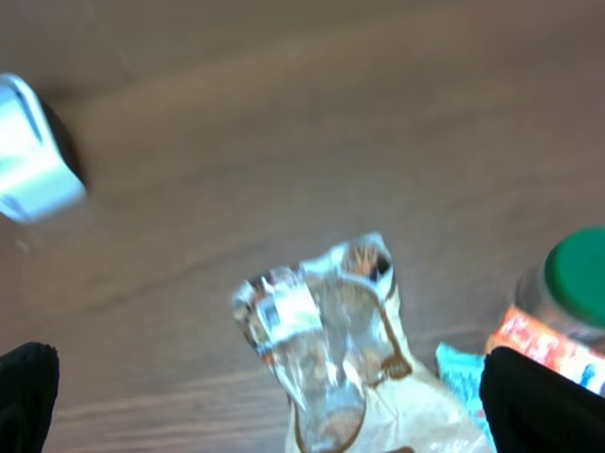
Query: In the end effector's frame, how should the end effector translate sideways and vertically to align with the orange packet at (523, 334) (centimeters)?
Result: 18.7cm right and 15.4cm down.
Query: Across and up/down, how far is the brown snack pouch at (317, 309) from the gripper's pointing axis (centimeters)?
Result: 3.6cm right and 15.7cm down.
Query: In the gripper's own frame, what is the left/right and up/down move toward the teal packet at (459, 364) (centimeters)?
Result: 13.8cm right and 17.2cm down.
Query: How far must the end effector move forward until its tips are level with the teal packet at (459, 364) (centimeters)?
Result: 17.8cm.
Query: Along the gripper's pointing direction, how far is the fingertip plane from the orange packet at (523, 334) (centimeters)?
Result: 18.9cm.
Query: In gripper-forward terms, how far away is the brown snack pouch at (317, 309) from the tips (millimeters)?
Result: 224mm.
